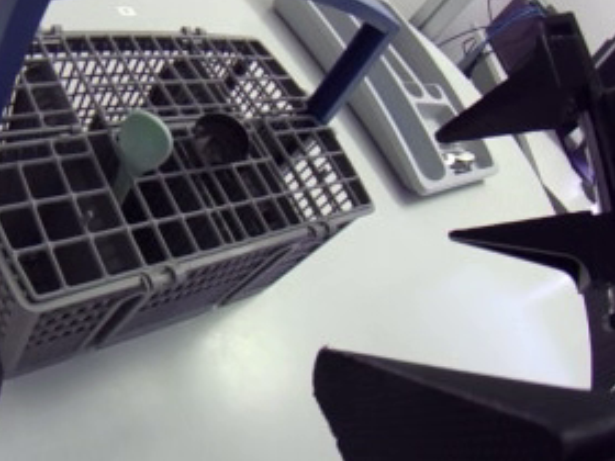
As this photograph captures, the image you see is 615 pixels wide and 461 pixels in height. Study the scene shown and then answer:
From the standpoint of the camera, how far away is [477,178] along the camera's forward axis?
27.19 inches

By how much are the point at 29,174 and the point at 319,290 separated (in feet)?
0.915

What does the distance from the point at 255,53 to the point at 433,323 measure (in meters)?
0.319

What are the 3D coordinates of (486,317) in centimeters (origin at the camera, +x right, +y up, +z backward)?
(22.1, -10.0, -57.1)

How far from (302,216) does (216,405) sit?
13.9cm

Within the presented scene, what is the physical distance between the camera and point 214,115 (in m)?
0.214

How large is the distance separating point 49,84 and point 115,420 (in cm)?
19.1

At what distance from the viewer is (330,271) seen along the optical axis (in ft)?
1.436

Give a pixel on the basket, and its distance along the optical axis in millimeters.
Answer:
(132, 207), 208 millimeters

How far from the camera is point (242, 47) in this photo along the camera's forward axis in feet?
1.057

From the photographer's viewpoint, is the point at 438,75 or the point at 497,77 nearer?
the point at 438,75

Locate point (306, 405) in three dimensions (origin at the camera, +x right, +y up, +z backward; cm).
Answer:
(0.4, -12.6, -35.0)

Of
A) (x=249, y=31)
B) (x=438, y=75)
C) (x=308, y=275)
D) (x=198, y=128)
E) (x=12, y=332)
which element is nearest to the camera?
(x=12, y=332)

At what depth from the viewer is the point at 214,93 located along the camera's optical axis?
27.6 centimetres

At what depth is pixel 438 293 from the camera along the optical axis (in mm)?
528

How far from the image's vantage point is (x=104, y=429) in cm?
25.2

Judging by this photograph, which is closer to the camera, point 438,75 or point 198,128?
point 198,128

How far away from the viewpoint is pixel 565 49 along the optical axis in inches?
8.85
